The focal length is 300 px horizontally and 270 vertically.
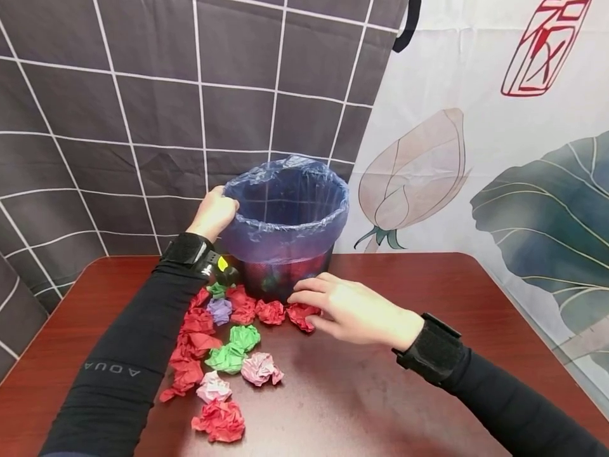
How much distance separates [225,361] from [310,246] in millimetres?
259

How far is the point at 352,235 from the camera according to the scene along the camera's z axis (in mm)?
768

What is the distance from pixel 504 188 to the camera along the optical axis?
2.281ft

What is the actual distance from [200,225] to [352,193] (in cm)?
37.3

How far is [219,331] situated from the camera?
602 mm

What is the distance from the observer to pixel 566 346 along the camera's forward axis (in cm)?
60.8

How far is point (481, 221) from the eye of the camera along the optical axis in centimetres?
75.3

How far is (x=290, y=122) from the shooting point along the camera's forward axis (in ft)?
1.851

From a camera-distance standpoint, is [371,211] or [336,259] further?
[336,259]

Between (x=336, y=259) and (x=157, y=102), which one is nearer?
(x=157, y=102)

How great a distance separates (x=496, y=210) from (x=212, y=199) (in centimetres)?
66.0

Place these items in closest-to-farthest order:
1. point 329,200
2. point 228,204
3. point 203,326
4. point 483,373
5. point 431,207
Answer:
point 483,373, point 228,204, point 203,326, point 329,200, point 431,207

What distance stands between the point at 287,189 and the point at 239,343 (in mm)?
352

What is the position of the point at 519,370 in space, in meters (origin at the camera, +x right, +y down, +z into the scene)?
(0.392, 0.289, 0.541)

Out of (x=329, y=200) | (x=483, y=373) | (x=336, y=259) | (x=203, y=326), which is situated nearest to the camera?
(x=483, y=373)

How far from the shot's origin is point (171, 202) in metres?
0.640

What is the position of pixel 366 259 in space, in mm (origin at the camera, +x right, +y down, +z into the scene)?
(168, 92, 803)

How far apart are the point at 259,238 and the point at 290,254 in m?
0.069

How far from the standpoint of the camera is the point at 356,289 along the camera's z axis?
1.311 feet

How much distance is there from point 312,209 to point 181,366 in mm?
416

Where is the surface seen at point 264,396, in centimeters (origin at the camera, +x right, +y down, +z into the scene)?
(-6.7, 31.0, 49.6)

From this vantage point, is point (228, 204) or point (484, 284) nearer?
point (228, 204)

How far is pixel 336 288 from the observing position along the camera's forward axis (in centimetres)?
39.8
